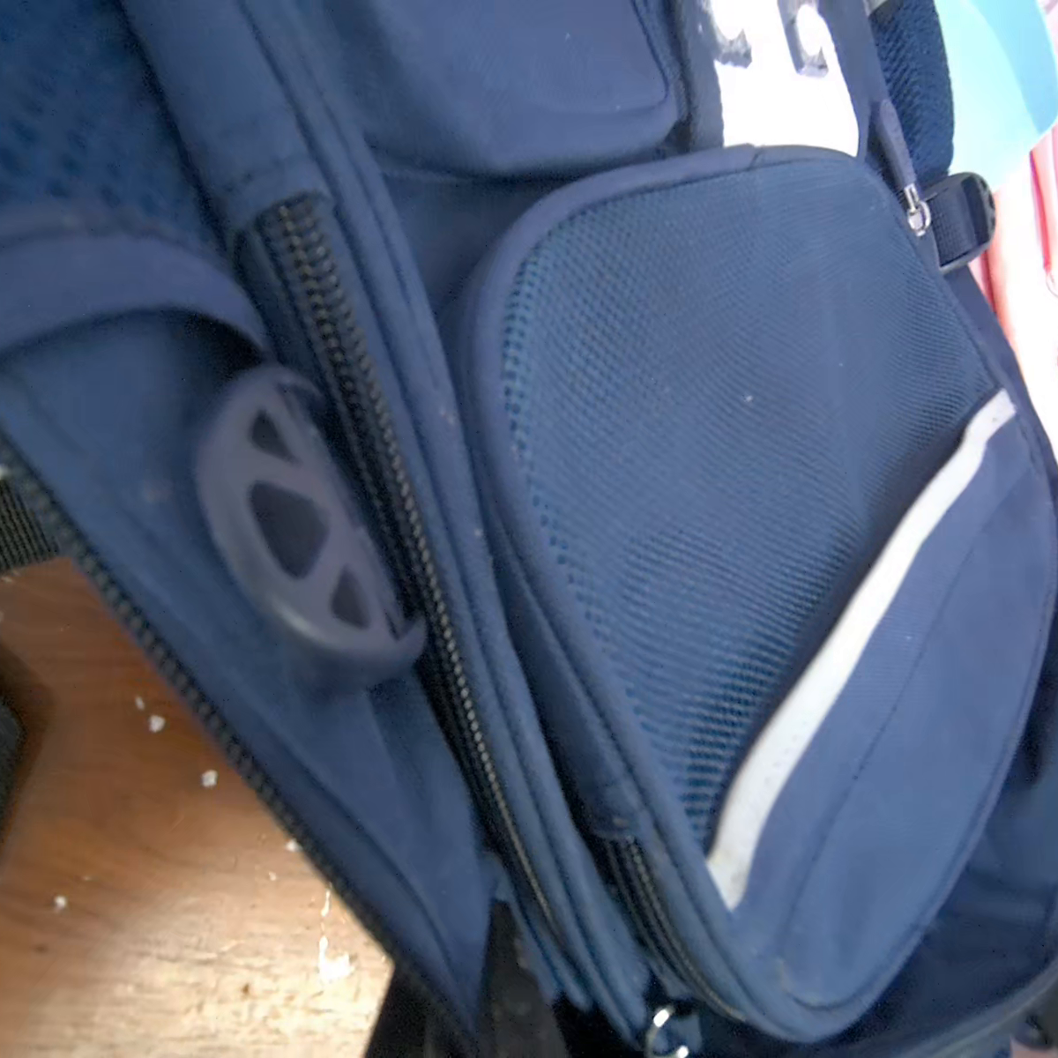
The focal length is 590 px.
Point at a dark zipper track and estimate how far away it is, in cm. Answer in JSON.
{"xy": [296, 244], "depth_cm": 6.6}
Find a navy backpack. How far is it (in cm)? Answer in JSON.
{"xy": [508, 416], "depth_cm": 8.4}
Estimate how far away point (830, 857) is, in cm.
10.6
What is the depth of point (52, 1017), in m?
0.126
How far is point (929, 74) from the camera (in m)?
0.227
